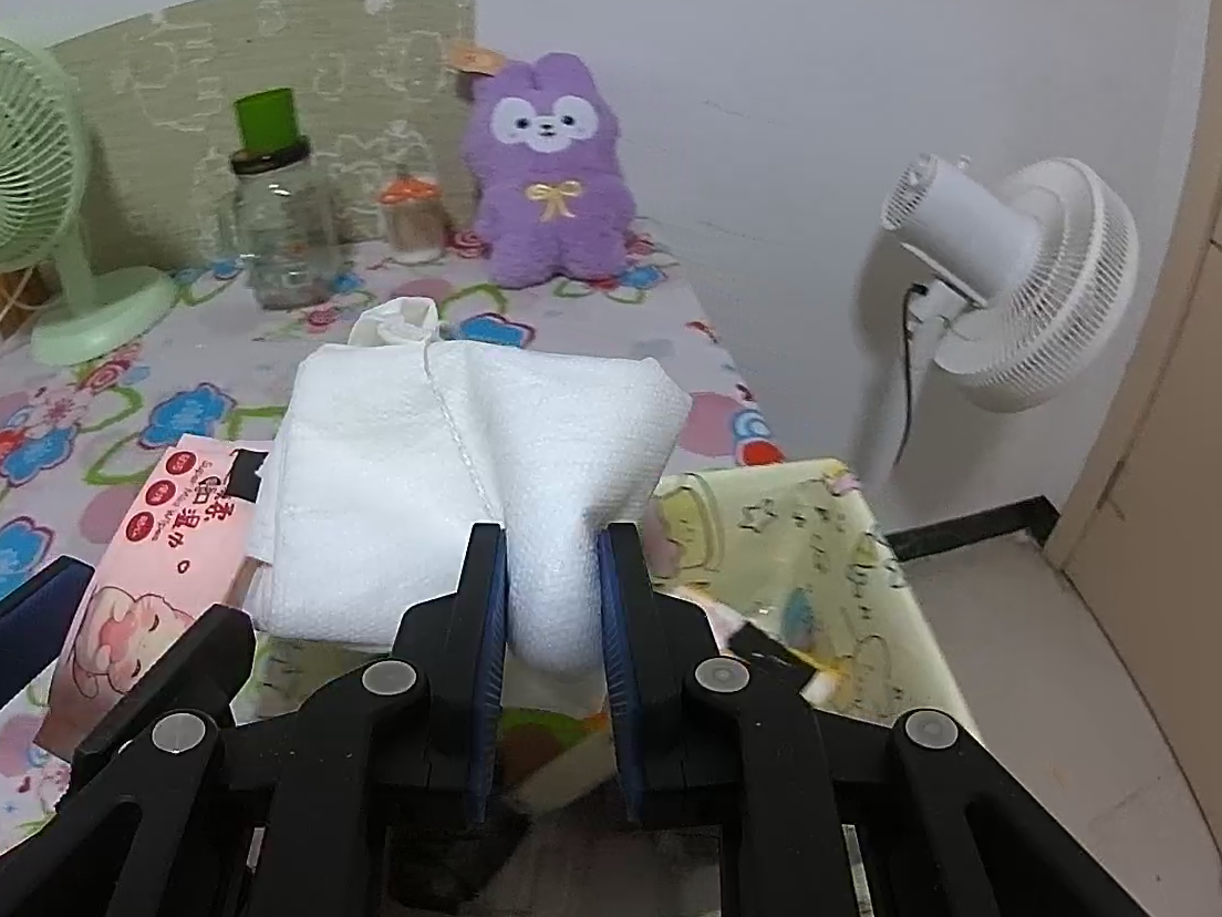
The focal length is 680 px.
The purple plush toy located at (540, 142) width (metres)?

About 0.121 m.

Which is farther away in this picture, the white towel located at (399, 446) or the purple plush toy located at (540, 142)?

The purple plush toy is the farther one.

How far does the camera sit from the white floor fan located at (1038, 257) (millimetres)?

Its depth is about 537 mm.

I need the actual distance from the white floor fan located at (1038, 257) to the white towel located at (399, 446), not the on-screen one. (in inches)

About 26.1 in apart.

